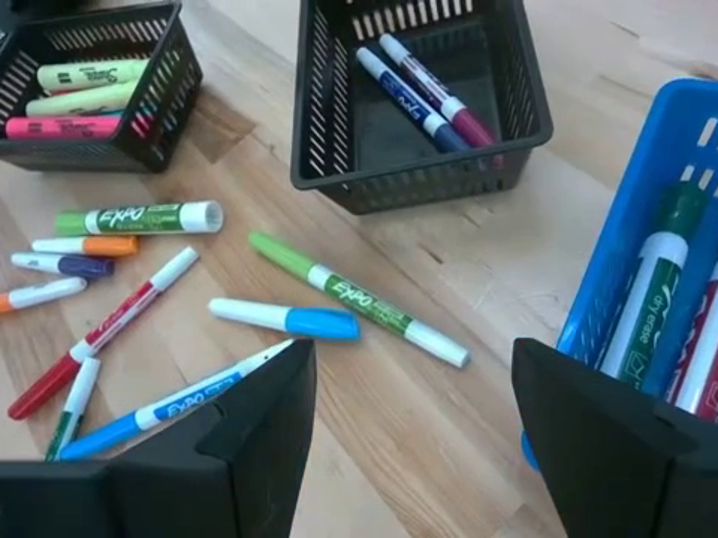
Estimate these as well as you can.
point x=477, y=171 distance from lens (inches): 8.5
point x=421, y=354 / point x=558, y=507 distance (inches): 5.4
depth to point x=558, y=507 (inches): 3.4
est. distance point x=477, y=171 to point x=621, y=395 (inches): 6.1
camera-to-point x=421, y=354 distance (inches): 8.8
